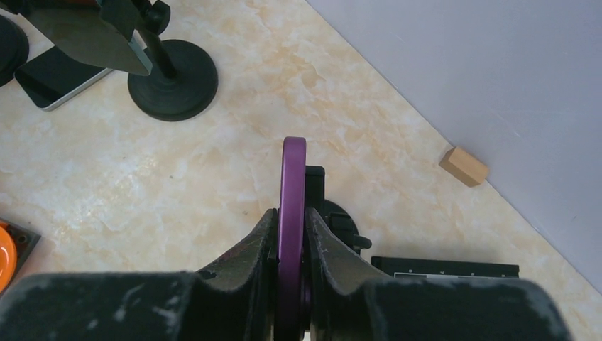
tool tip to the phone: 0.414 m
